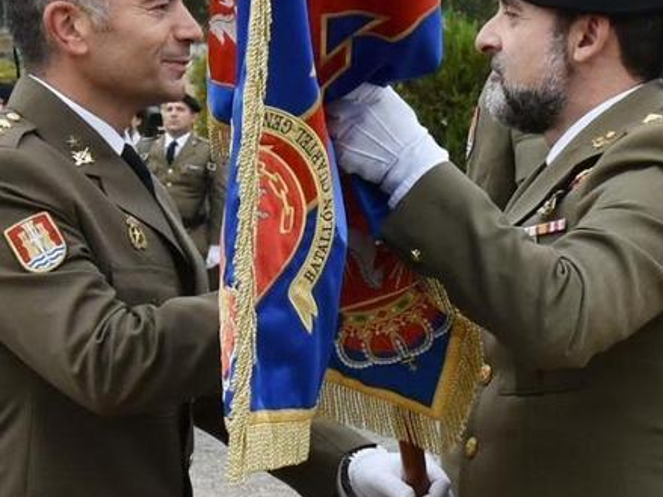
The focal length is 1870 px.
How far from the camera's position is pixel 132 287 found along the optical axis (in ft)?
9.84

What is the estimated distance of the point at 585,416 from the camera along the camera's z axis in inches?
106

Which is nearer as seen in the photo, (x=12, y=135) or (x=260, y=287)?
(x=260, y=287)

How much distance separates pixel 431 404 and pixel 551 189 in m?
0.38

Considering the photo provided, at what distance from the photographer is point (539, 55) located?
276cm

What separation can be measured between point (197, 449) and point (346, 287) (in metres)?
6.60

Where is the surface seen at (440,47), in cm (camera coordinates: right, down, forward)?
(16, -29, 270)

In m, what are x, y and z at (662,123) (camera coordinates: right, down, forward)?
(0.48, -0.18, 2.69)

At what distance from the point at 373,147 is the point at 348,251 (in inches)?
8.4

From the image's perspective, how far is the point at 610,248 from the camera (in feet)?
8.30

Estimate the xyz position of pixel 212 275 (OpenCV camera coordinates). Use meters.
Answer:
(-0.71, 0.16, 11.12)

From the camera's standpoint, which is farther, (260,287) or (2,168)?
(2,168)

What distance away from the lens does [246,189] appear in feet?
7.98

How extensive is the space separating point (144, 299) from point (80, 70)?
414 millimetres

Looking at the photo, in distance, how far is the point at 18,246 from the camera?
2.83 metres

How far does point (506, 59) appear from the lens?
280 cm

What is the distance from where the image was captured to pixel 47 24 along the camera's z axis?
3098 mm

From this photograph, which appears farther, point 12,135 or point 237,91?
point 12,135

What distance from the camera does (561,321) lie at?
8.00 feet

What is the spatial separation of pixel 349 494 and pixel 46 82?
88 cm

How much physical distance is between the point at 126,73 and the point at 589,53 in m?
0.81
